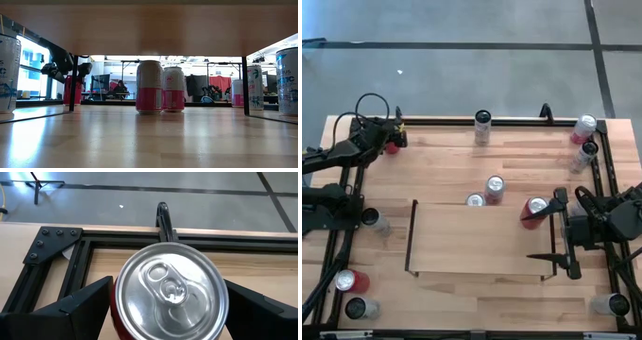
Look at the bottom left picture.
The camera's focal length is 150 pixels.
Where along the depth axis is the silver-topped red can at (x=170, y=294), counting from the camera? No need to be exact. Don't use digits.
seventy-six millimetres
Give the depth of pixel (x=61, y=245) relative to the camera. No need to be exact. Don't use digits.
two hundred eight millimetres
which one is more distant pixel (x=150, y=222) or pixel (x=254, y=261)
pixel (x=150, y=222)
Is pixel (x=229, y=308) at a shallower depth than pixel (x=166, y=198)?
yep
